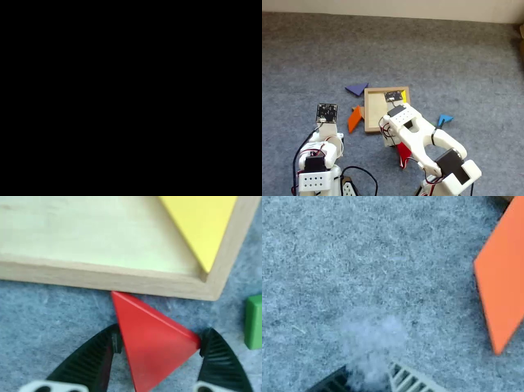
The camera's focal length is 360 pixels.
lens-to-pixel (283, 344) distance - 13.2 cm
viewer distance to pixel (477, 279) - 12.0 cm
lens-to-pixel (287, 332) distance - 13.3 cm
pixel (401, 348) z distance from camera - 12.6 cm
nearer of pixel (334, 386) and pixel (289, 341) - pixel (334, 386)
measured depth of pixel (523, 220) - 11.7 cm
